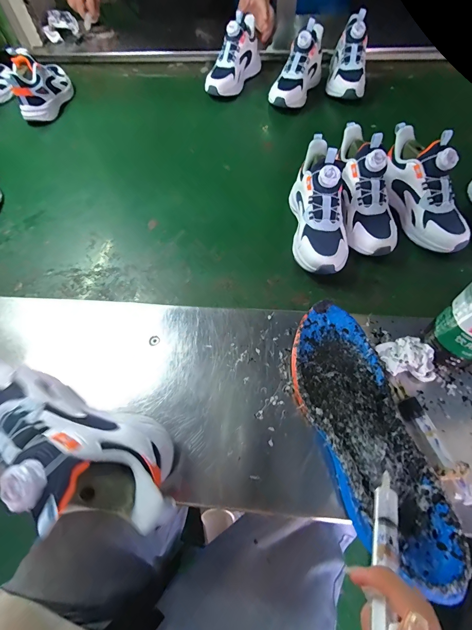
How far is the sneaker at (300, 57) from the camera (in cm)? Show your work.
Edge pixels: (322, 24), (282, 108)
True size across the line of sight: about 21.5 cm
Size in the image = sqrt((322 - 282)^2 + (108 - 24)^2) = 93 px
Focal length: about 300 px
Distance from the camera = focal length * true size / size in the image = 300 * 21.5 / 93 = 69.4 cm
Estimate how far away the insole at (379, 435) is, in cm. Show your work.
Edge pixels: (308, 311), (453, 607)
True size across the line of sight: about 34.8 cm
Size in the image = sqrt((453 - 308)^2 + (607 - 311)^2) = 330 px
Distance from the camera = focal length * true size / size in the image = 300 * 34.8 / 330 = 31.6 cm
